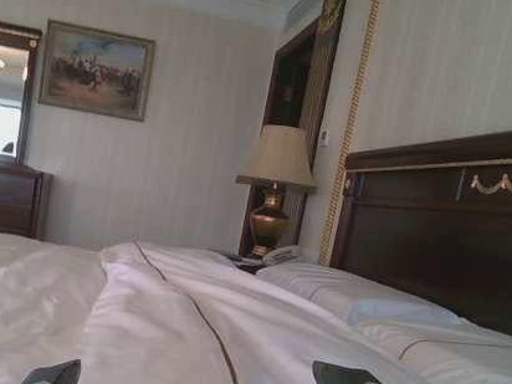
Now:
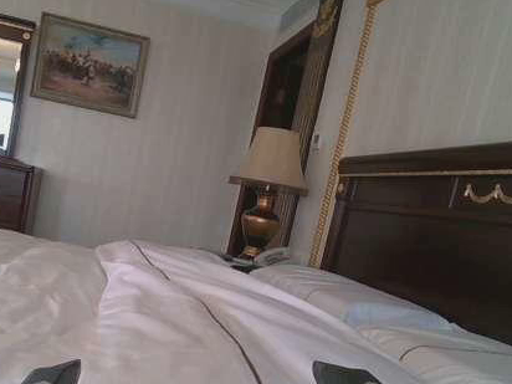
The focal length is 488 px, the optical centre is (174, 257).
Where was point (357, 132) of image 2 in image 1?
[363, 127]
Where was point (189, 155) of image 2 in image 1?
[198, 157]
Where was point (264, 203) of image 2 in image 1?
[271, 201]
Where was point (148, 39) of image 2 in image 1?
[153, 42]
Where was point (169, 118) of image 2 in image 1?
[177, 120]
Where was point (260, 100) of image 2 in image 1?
[267, 98]
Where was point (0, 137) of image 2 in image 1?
[11, 145]
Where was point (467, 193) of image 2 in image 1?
[475, 184]
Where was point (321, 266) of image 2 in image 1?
[330, 264]
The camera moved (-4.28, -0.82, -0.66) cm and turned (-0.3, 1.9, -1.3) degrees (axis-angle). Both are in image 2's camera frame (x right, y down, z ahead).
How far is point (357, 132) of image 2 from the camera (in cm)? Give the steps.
In image 1: (363, 127)
Lens distortion: small
Without the rotation = (363, 127) rotated by (0.3, -1.9, 1.3) degrees = (348, 130)
Parallax in x = 348 − 357 = -9 px, too small to triangulate
Depth by eye ≈ 219.8 cm
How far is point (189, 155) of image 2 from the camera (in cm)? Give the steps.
In image 1: (198, 157)
Lens distortion: small
Without the rotation = (198, 157) rotated by (0.3, -1.9, 1.3) degrees = (184, 155)
Parallax in x = 184 − 189 = -5 px, too small to triangulate
Depth by eye ≈ 376.9 cm
